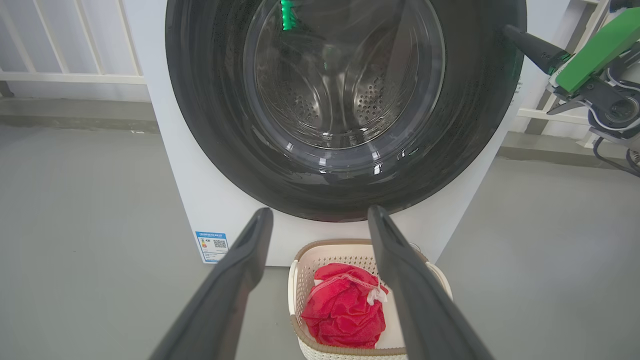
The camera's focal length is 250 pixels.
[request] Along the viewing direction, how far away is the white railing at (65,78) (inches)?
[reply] around 41.8in
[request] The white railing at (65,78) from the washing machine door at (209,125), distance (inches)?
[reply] around 50.4in
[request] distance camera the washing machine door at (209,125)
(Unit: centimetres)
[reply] around 36.4cm
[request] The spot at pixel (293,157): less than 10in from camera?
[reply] no
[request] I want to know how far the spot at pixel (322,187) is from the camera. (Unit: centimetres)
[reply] around 43.7cm
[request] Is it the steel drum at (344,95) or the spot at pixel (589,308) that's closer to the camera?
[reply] the steel drum at (344,95)
